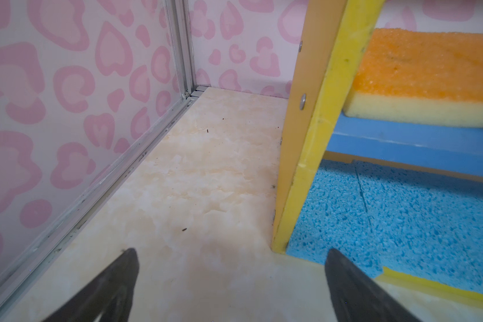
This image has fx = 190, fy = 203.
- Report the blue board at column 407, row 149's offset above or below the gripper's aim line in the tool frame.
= up 0.044 m
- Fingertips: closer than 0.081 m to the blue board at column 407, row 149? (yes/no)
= no
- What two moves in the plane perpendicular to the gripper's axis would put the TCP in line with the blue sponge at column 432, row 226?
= right 0.199 m / down 0.060 m
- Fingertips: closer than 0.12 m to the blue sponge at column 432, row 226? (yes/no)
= no
